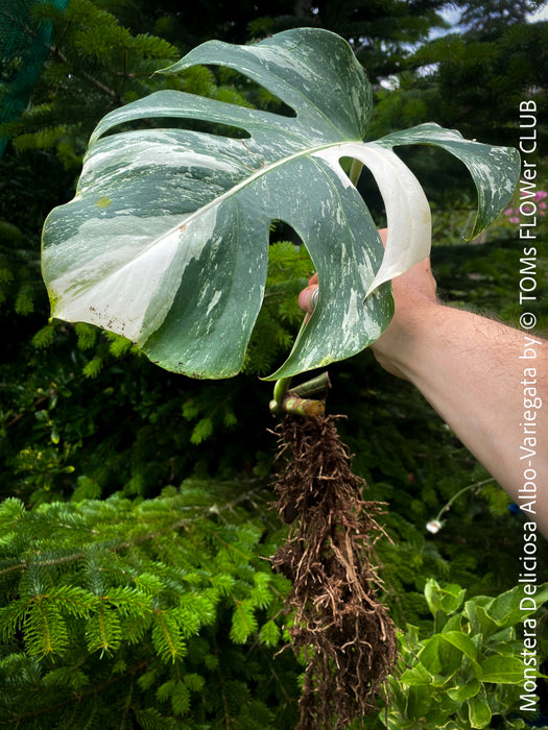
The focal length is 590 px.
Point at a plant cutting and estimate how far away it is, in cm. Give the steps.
Pixel: (209, 289)
Endpoints: (214, 44), (355, 716)
Span in pixels = sqrt((355 - 214)^2 + (716 - 44)^2) = 687 px
Physical span: about 53.0 cm
Distance = focal length * physical span / span in pixels = 590 * 53.0 / 687 = 45.5 cm
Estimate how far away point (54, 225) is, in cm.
40.0
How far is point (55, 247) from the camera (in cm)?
39.2
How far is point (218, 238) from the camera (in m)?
0.424
